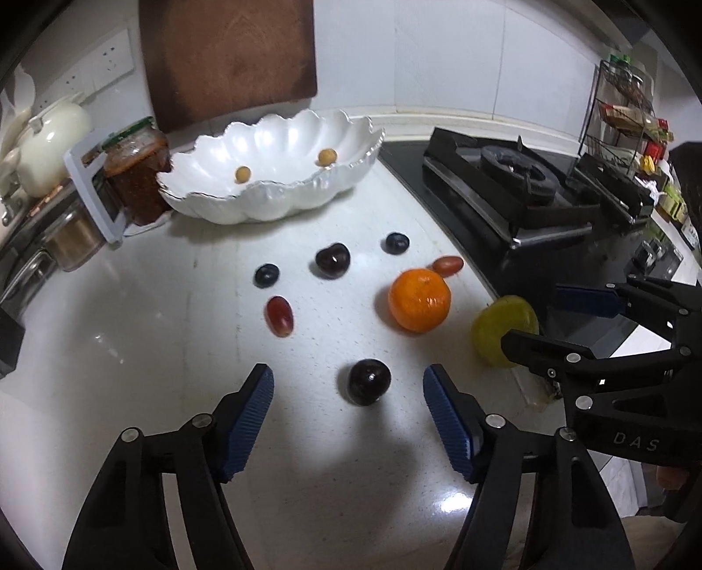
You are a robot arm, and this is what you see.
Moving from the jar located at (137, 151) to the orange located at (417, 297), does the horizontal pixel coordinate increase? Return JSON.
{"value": "yes"}
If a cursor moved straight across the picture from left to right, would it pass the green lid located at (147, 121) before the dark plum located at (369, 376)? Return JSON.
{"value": "yes"}
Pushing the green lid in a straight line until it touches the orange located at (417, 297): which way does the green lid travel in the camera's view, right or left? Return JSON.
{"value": "right"}
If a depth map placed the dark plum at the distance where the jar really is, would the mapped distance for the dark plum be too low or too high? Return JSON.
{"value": "too high"}
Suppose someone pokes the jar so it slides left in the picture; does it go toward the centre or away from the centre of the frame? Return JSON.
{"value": "away from the centre"}
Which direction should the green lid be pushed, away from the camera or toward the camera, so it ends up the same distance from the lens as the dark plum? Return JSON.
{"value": "toward the camera"}
